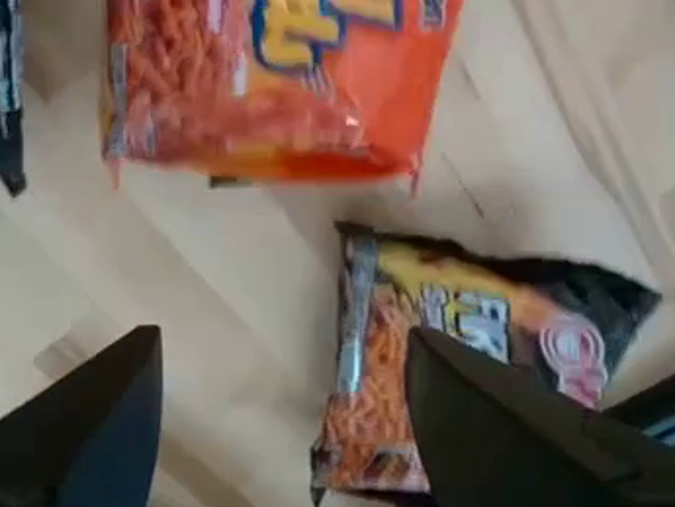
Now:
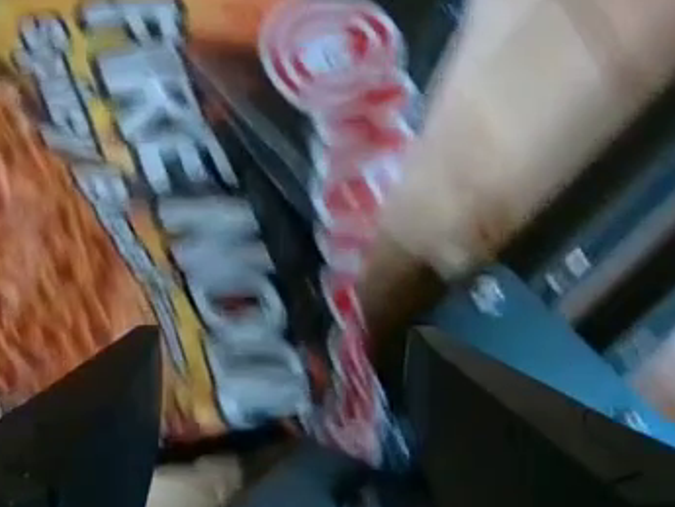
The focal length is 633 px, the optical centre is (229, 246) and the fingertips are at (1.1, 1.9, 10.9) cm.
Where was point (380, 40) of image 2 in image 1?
[594, 345]
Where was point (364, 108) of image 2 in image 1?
[582, 376]
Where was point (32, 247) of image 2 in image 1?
[392, 384]
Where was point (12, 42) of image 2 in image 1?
[417, 292]
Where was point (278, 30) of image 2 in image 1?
[550, 327]
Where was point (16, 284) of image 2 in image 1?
[374, 397]
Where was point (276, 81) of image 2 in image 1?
[545, 352]
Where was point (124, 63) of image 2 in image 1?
[473, 321]
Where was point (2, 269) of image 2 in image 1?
[371, 388]
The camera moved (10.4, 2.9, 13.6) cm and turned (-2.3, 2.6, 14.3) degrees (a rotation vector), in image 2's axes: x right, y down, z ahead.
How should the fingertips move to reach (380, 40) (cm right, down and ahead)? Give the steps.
Match in image 1: (594, 345)
Lens distortion: small
With the camera's turn undone = (594, 345) rotated by (2.3, -2.6, -14.3) degrees = (566, 230)
Disparity in y = 230 - 40 = 190 px
Pixels from centre = 230 - 246 = -16 px
Depth = (focal length * move down - pixels from centre * move ahead) / disparity = (633 * 2.9 - (-16) * 13.6) / 190 = (1835.7 - (-217.6)) / 190 = 2053.3 / 190 = 10.8 cm
Right of the camera = (x - centre x) * depth / focal length = (380 - 229) * 10.8 / 633 = 2.6 cm
Down from the camera = (y - centre y) * depth / focal length = (40 - 246) * 10.8 / 633 = -3.5 cm
Offset = (right, down, depth) - fingertips = (2.6, -3.5, 10.8) - (1.1, 1.9, 10.9) = (1.5, -5.4, -0.1) cm
Is that point where the fingertips would close? no
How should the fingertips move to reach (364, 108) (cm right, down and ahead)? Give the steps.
Match in image 1: (582, 376)
Lens distortion: small
With the camera's turn undone = (582, 376) rotated by (2.3, -2.6, -14.3) degrees = (561, 262)
Disparity in x = 561 - 364 = 197 px
Pixels from centre = 561 - 229 = 332 px
Depth = (focal length * move right - pixels from centre * move ahead) / disparity = (633 * 10.4 - 332 * 13.6) / 197 = (6583.2 - 4515.2) / 197 = 2068 / 197 = 10.5 cm
Right of the camera = (x - centre x) * depth / focal length = (364 - 229) * 10.5 / 633 = 2.2 cm
Down from the camera = (y - centre y) * depth / focal length = (108 - 246) * 10.5 / 633 = -2.3 cm
Offset = (right, down, depth) - fingertips = (2.2, -2.3, 10.5) - (1.1, 1.9, 10.9) = (1.1, -4.2, -0.4) cm
Is that point where the fingertips would close? no
